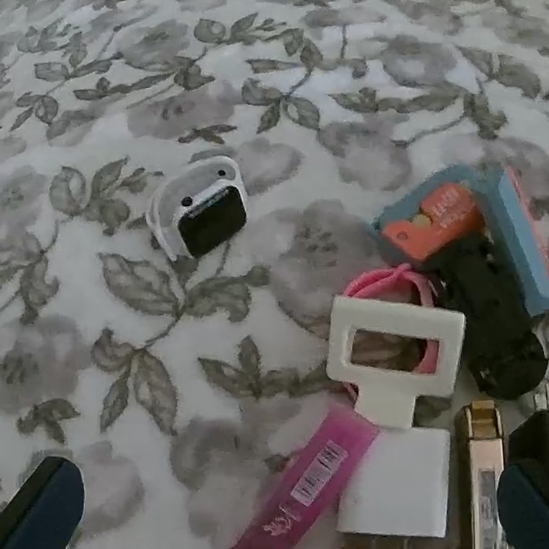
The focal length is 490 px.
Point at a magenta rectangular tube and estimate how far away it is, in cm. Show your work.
Location: (302, 487)
Endpoints: (278, 479), (324, 511)
Size in the image = √((324 − 278)² + (511 − 479)²) = 56 px
Actual size ≈ 2.1 cm
Depth = focal length × actual size ÷ size in the image = 490 × 2.1 ÷ 56 = 18.4 cm
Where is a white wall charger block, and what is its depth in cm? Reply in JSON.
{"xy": [397, 487], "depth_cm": 17.1}
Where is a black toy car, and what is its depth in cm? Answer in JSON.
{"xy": [496, 332], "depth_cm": 19.9}
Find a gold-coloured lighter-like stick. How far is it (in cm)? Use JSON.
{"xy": [481, 500], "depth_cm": 17.1}
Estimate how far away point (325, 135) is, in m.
0.283
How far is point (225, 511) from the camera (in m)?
0.196
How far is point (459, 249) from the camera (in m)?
0.207
